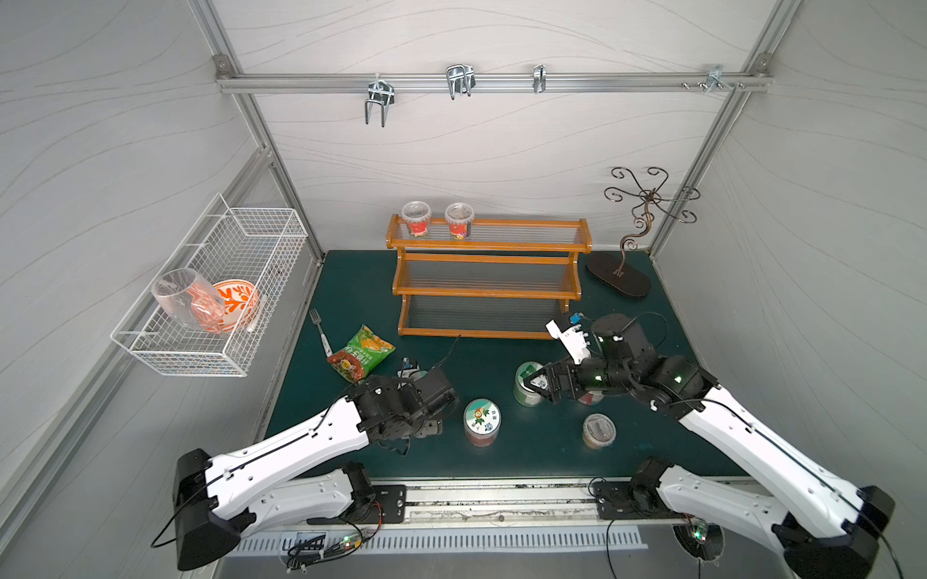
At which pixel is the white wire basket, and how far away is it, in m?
(209, 309), 0.564 m
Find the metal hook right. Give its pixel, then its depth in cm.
(716, 73), 78.8 cm
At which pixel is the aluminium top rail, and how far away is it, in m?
(225, 82), 0.799 m
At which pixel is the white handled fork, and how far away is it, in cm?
(316, 318), 106.4 cm
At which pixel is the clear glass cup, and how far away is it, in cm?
(180, 292), 48.3 cm
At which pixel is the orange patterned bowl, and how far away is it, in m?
(240, 298), 0.690 m
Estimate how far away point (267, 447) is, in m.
0.437
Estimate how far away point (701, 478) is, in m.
0.607
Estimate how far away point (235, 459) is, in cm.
43.0
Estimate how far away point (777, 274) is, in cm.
78.5
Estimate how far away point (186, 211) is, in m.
0.699
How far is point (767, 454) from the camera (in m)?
0.435
